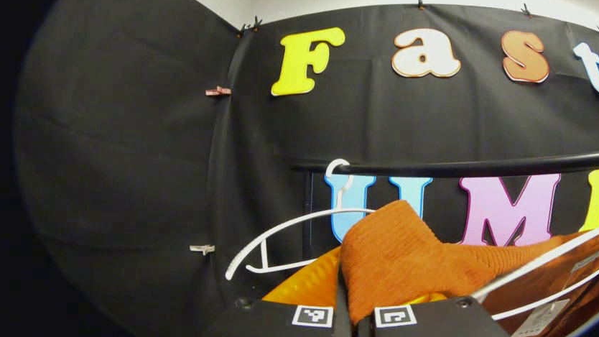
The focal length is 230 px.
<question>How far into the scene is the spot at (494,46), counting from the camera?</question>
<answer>18.1 inches</answer>
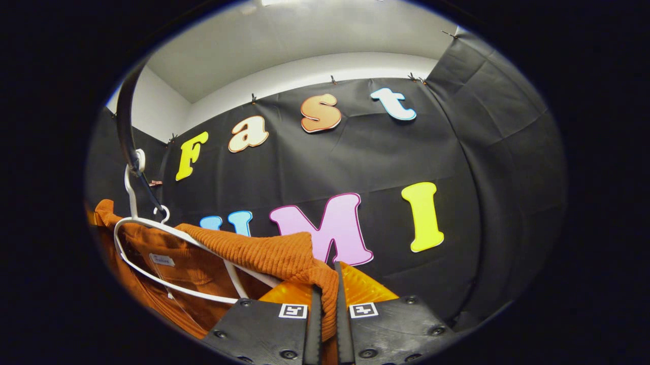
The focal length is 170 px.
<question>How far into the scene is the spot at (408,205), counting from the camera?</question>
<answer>21.4 inches</answer>
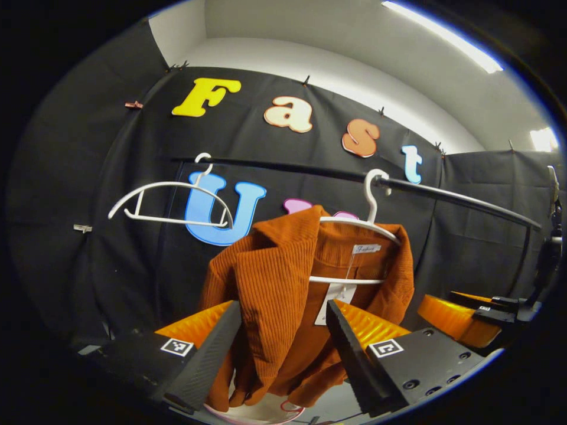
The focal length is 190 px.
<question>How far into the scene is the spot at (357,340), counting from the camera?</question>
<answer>2.9 inches</answer>
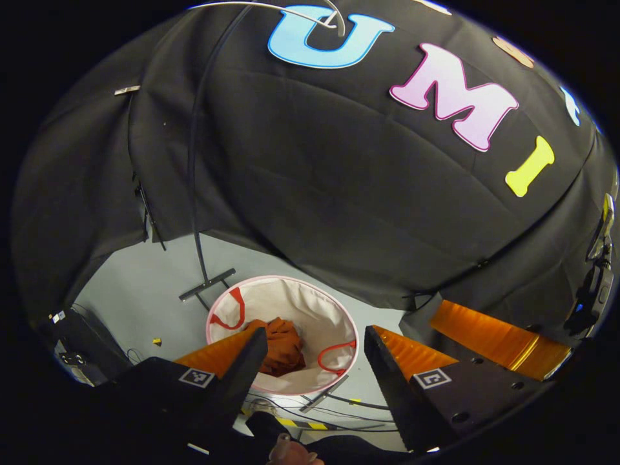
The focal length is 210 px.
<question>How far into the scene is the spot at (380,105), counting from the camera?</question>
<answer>16.9 inches</answer>
